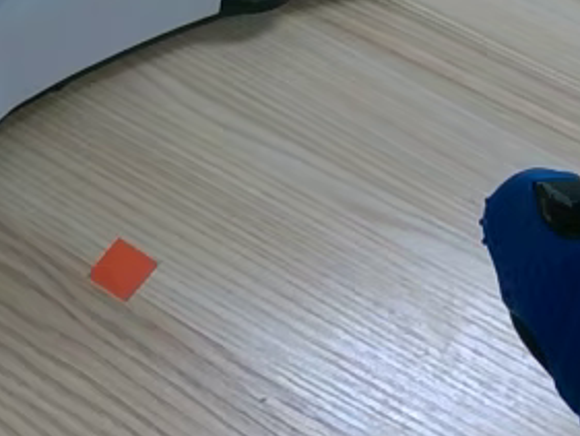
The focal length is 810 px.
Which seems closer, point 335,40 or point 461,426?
point 461,426

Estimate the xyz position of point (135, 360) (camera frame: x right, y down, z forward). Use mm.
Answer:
(-55, 50, 286)

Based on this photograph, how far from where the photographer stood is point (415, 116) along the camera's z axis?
35.7cm

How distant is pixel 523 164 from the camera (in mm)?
355

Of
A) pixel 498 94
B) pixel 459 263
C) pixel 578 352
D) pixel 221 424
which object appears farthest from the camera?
pixel 498 94

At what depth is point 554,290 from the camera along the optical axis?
0.102 m

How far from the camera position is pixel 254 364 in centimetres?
29.3

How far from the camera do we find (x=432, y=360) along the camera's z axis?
30.5 centimetres

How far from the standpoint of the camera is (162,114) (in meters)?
0.337

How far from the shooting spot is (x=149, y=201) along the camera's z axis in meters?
0.317

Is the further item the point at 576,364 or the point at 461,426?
the point at 461,426

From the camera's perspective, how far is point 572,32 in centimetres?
39.8

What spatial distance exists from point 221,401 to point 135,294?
2.00 inches

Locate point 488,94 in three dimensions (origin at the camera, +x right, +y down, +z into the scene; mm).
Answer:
(89, -57, 371)

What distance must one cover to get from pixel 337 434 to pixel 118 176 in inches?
5.10

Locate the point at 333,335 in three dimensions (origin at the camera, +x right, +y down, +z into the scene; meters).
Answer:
(0.016, 0.043, 0.303)

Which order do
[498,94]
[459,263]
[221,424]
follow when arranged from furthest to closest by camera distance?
[498,94]
[459,263]
[221,424]

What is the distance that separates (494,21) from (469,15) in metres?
0.012

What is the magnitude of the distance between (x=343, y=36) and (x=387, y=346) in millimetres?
149

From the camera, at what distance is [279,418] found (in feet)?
0.937

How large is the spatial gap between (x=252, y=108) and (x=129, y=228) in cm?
7.8

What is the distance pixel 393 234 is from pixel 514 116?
0.288 feet

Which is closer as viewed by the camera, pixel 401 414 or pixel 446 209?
pixel 401 414
